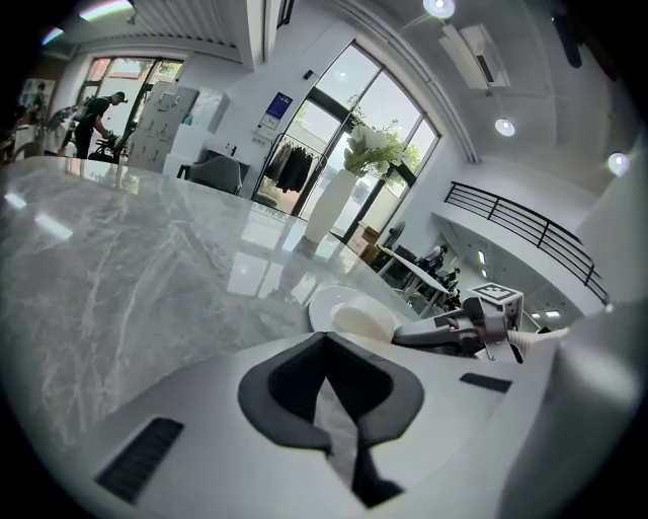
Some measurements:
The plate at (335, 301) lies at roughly 0.23 m from the camera.
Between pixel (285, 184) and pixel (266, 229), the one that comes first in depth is pixel (266, 229).
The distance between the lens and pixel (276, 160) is 2.36 m.
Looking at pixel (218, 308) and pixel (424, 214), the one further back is pixel (424, 214).
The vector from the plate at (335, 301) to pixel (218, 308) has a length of 0.16 m.
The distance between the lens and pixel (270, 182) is 2.90 m.
